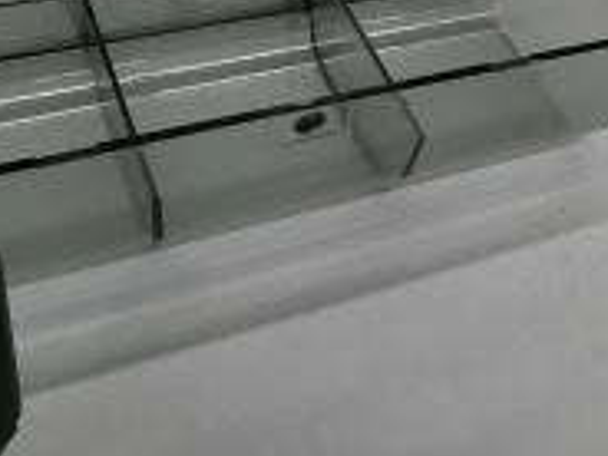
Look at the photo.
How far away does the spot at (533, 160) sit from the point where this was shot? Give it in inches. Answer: 7.4
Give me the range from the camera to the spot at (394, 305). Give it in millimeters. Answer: 158
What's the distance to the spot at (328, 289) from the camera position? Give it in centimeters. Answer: 15.9
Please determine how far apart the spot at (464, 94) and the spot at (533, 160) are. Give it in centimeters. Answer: 5.4
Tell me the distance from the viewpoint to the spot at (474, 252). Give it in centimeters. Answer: 16.9
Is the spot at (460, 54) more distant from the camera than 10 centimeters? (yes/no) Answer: yes
